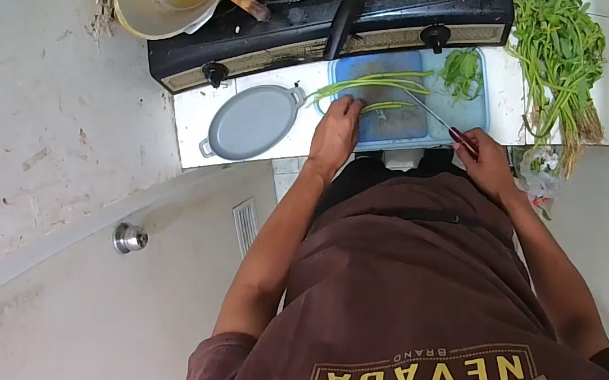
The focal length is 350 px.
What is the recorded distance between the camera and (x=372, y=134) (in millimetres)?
658

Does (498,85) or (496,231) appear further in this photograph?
(498,85)

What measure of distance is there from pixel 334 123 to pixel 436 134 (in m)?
0.218

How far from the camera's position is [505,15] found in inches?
18.19

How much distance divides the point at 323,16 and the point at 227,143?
1.131 ft

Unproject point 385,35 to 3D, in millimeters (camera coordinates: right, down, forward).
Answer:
(133, -275, 559)

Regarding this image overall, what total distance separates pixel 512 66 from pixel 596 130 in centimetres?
22.9

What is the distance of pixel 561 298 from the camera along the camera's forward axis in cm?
35.8

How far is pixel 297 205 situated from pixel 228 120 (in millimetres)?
320

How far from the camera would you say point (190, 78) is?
677 millimetres

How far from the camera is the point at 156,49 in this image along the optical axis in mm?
631

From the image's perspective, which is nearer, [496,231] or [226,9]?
[496,231]

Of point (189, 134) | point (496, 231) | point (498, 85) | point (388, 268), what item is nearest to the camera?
point (388, 268)

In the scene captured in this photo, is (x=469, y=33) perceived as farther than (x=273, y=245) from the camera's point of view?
Yes

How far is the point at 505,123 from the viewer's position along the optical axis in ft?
1.973

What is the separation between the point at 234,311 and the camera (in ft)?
1.230

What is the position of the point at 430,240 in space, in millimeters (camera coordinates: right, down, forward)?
(139, 57, 363)

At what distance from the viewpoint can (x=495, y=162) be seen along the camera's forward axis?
20.32 inches

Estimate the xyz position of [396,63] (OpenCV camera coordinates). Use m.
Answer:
(0.167, -0.244, 0.611)

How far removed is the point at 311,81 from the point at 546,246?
535 mm

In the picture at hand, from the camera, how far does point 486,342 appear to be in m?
0.213

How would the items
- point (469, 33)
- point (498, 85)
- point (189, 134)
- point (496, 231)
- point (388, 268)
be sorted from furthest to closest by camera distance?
point (189, 134), point (498, 85), point (469, 33), point (496, 231), point (388, 268)

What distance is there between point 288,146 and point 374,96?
1.145 feet
